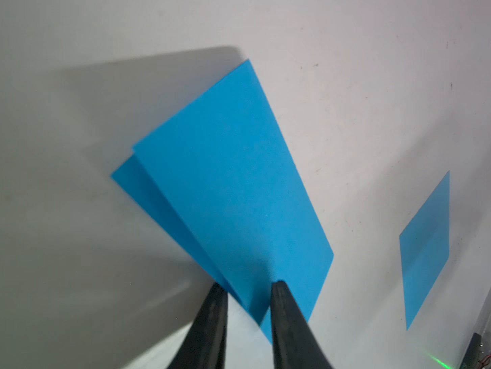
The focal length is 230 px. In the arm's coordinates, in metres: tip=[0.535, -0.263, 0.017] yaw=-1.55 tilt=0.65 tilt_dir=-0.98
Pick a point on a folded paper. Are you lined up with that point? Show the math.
Folded paper: at (231, 191)
Where the gripper would land if lowered vertically: (246, 286)
Offset right in the image ≈ -0.007 m
Offset up in the image ≈ 0.040 m
Image right, in the arm's axes = (cos(yaw), sin(yaw)) = (cos(-1.55), sin(-1.55)) = (0.021, -1.000)
Image up, in the arm's axes = (-sin(yaw), cos(yaw)) = (1.000, 0.021)
Move = offset right · image right + offset up · image up = -0.007 · (0.021, -1.000) + 0.040 · (1.000, 0.021) = (0.040, 0.008) m
Target = tip + move = (0.535, -0.263) + (0.040, 0.008) = (0.575, -0.255) m
Length of the move = √(0.040² + 0.008²) = 0.041 m
Lined up (within 0.02 m)? 0.041 ≥ 0.02, so no
